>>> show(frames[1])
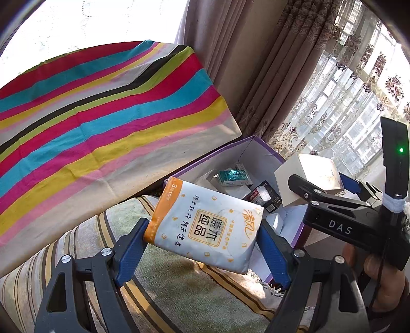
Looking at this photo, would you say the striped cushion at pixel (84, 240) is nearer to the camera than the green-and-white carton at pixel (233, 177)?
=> yes
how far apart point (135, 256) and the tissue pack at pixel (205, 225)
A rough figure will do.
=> about 0.05m
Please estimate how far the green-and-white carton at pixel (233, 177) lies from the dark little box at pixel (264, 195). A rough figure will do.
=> about 0.09m
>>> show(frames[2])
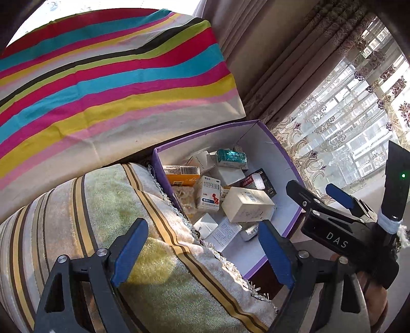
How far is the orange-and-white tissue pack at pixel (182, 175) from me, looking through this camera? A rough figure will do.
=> about 0.29m
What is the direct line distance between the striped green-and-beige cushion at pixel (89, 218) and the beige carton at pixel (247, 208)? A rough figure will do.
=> about 0.26m
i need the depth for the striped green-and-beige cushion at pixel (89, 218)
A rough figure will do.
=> about 0.10m
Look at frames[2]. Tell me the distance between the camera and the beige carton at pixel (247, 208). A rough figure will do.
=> about 0.29m
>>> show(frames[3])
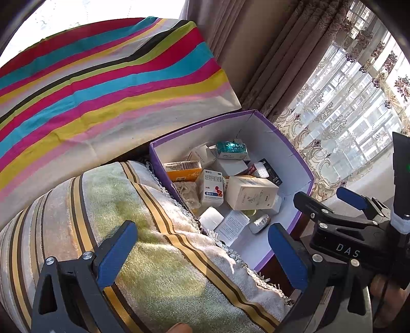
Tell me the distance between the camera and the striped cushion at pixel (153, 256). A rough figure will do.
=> about 0.09m
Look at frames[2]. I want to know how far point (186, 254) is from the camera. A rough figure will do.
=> about 0.12m
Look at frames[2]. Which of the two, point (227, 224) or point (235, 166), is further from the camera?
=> point (235, 166)
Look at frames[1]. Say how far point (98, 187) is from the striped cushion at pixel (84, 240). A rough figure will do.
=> about 0.11m
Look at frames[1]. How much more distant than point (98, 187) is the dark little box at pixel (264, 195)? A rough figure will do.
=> about 0.15m
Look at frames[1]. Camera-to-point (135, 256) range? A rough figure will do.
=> about 0.08m
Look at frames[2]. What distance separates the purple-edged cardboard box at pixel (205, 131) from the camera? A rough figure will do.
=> about 0.28m
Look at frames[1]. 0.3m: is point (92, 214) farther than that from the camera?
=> no
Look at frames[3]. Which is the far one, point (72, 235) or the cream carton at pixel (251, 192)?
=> the cream carton at pixel (251, 192)
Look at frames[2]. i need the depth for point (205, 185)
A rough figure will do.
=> about 0.32m
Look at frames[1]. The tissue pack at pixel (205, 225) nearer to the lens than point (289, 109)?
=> yes
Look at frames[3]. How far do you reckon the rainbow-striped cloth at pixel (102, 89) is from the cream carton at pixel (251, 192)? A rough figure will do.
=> about 0.38m
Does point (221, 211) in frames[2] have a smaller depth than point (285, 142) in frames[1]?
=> yes
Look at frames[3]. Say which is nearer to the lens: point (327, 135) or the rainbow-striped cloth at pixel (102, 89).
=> the rainbow-striped cloth at pixel (102, 89)
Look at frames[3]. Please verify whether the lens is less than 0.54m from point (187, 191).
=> yes
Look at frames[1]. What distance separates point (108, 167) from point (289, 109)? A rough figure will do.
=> about 0.99m
